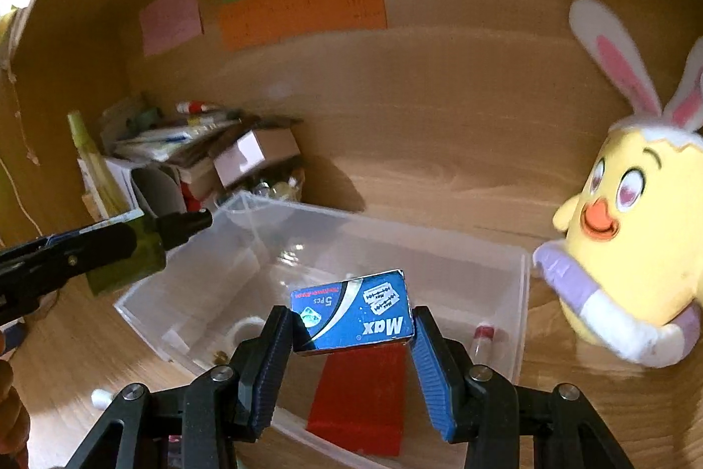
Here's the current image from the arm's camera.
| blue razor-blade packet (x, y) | x=353, y=319 |
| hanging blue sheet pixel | no hanging blue sheet in this image |
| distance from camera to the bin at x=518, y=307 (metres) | 0.156 |
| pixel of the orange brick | not in this picture |
